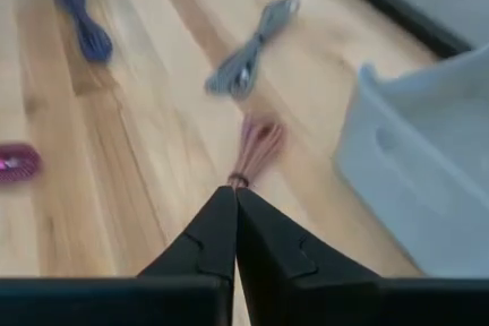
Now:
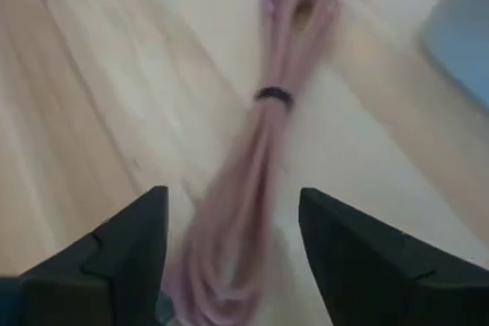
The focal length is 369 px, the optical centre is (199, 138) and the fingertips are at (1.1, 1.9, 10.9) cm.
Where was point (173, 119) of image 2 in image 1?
[182, 187]
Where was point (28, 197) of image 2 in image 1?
[98, 218]
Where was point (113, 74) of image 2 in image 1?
[152, 157]
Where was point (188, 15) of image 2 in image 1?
[200, 128]
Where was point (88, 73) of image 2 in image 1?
[138, 155]
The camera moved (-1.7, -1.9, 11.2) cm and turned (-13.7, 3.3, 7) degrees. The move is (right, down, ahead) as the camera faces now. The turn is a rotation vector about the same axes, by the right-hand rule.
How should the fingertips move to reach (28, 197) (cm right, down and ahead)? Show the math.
In image 1: (98, 218)
Lens distortion: small
With the camera's turn undone = (98, 218) rotated by (13.7, -3.3, -7) degrees = (83, 142)
Parallax in x = 83 - 28 = 55 px
Pixels from centre = 83 - 199 = -116 px
Depth = (focal length * move right - pixels from centre * move ahead) / parallax = (369 * (-1.7) - (-116) * 11.2) / 55 = (-627.3 - (-1299.2)) / 55 = 671.9 / 55 = 12.2 cm
Right of the camera = (x - centre x) * depth / focal length = (28 - 199) * 12.2 / 369 = -5.7 cm
Down from the camera = (y - centre y) * depth / focal length = (197 - 138) * 12.2 / 369 = 2.0 cm
Offset = (right, down, depth) - fingertips = (-5.7, 2.0, 12.2) - (1.1, 1.9, 10.9) = (-6.8, 0.1, 1.3) cm
Is that point where the fingertips would close? no
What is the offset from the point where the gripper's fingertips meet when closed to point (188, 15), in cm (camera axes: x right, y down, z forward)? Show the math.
In image 1: (200, 128)
Lens distortion: small
With the camera's turn undone = (200, 128) rotated by (13.7, -3.3, -7) degrees = (172, 39)
Parallax in y = 39 - 15 = 24 px
Pixels from centre = 39 - 138 = -99 px
Depth = (focal length * move down - pixels from centre * move ahead) / parallax = (369 * (-1.9) - (-99) * 11.2) / 24 = (-701.1 - (-1108.8)) / 24 = 407.7 / 24 = 17.0 cm
Right of the camera = (x - centre x) * depth / focal length = (188 - 199) * 17.0 / 369 = -0.5 cm
Down from the camera = (y - centre y) * depth / focal length = (15 - 138) * 17.0 / 369 = -5.7 cm
Offset = (right, down, depth) - fingertips = (-0.5, -5.7, 17.0) - (1.1, 1.9, 10.9) = (-1.6, -7.6, 6.1) cm
Is that point where the fingertips would close? no
